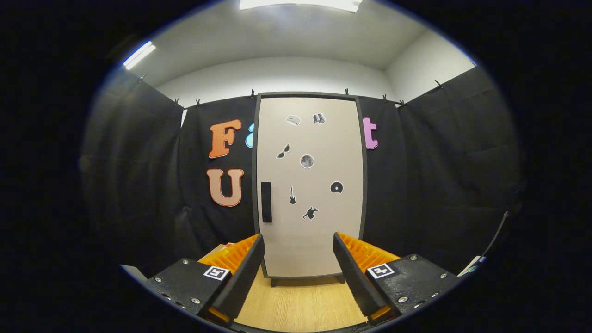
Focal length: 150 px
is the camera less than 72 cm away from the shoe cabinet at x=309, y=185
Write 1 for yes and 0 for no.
1
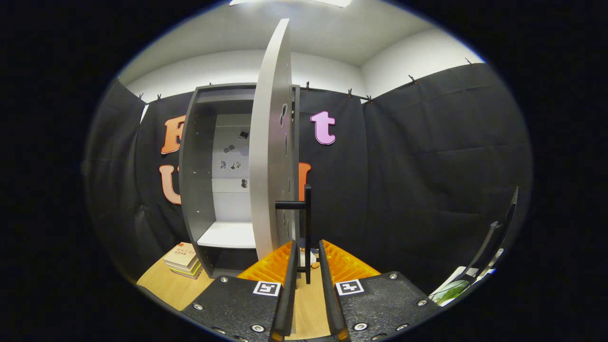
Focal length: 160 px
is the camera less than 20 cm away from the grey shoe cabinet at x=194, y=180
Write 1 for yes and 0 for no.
0
